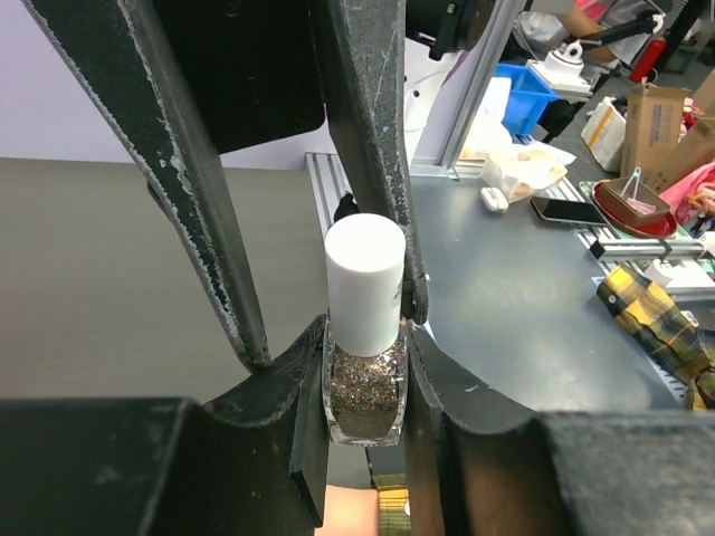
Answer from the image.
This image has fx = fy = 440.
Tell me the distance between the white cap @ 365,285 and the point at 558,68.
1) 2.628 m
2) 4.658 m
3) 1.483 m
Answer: 3) 1.483 m
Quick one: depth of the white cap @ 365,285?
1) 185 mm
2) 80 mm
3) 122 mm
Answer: 2) 80 mm
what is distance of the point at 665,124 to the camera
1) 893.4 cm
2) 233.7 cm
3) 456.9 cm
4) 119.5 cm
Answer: 2) 233.7 cm
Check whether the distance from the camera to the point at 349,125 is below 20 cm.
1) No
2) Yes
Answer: 2) Yes
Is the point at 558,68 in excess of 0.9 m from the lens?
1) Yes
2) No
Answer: 1) Yes
